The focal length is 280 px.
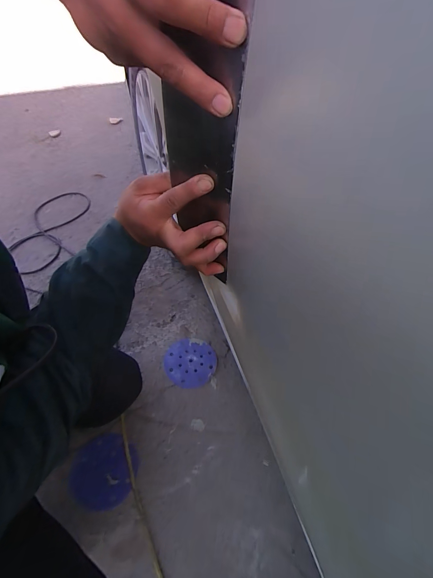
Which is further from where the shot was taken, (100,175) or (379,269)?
(100,175)

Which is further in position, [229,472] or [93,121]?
[93,121]

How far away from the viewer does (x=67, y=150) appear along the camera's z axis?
1.284 m

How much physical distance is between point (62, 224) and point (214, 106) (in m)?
1.029

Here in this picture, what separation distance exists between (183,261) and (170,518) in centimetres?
58.9

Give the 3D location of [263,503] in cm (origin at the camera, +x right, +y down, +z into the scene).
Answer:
(10.7, 49.4, 64.8)

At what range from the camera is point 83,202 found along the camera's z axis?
1.119 meters

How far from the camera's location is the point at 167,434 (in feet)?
2.234

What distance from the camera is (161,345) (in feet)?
2.699

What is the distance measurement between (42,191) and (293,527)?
137.2 centimetres

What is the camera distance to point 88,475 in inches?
24.57

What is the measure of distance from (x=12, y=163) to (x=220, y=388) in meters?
1.300

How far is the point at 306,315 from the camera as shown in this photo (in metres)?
0.615

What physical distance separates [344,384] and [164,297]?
1.958 ft

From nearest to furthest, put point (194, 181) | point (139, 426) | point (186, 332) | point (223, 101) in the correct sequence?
point (223, 101) < point (194, 181) < point (139, 426) < point (186, 332)

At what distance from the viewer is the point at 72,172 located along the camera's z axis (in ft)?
3.946

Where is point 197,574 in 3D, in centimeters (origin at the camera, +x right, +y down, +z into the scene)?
(-3.7, 55.3, 54.5)

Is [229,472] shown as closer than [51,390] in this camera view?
No

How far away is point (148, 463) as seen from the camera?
0.646m

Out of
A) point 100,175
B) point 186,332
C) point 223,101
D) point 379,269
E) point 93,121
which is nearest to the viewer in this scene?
point 223,101

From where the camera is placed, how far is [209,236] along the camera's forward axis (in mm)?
308

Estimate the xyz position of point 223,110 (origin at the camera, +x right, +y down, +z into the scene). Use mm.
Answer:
(5, -137, 217)

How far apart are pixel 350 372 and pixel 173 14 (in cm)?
56.2
